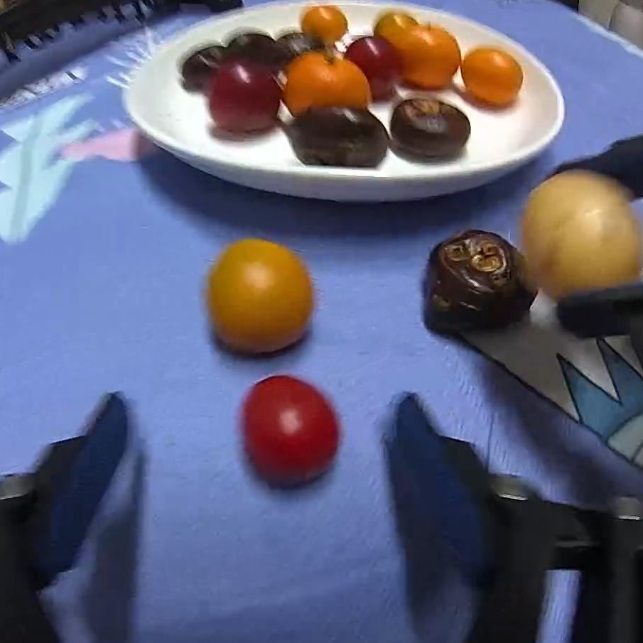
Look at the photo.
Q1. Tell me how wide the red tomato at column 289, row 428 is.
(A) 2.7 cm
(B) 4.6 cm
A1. A

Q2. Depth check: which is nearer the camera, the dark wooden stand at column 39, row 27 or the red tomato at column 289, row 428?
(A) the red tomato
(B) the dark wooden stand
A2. A

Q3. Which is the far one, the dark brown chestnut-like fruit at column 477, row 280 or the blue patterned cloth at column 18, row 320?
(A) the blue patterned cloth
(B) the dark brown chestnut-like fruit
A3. A

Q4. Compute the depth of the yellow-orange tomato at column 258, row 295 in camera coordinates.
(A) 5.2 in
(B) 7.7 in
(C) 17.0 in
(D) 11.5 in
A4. A

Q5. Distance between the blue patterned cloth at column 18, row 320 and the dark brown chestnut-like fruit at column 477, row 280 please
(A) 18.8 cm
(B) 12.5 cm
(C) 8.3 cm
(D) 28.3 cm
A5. A

